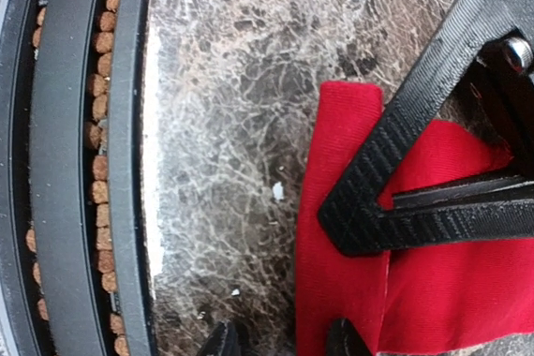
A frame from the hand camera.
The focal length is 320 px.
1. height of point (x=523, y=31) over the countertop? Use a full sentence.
Relative to the countertop, the height of point (x=523, y=31) is 5.7 centimeters.
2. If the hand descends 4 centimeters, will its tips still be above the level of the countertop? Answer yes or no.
No
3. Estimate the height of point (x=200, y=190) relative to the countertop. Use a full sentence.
Point (x=200, y=190) is 0.0 centimeters above the countertop.
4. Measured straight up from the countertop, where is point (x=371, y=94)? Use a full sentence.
Point (x=371, y=94) is 1.6 centimeters above the countertop.
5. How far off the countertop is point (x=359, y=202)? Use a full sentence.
Measured up from the countertop, point (x=359, y=202) is at 2.1 centimeters.
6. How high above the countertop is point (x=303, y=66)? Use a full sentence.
Relative to the countertop, the height of point (x=303, y=66) is 0.0 centimeters.
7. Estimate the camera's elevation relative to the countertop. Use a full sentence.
The lens's height over the countertop is 9.6 centimeters.
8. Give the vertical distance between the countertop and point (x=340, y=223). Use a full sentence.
Point (x=340, y=223) is 1.7 centimeters above the countertop.
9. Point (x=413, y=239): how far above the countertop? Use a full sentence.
Measured up from the countertop, point (x=413, y=239) is at 2.7 centimeters.
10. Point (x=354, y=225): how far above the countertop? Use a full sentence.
Measured up from the countertop, point (x=354, y=225) is at 1.9 centimeters.
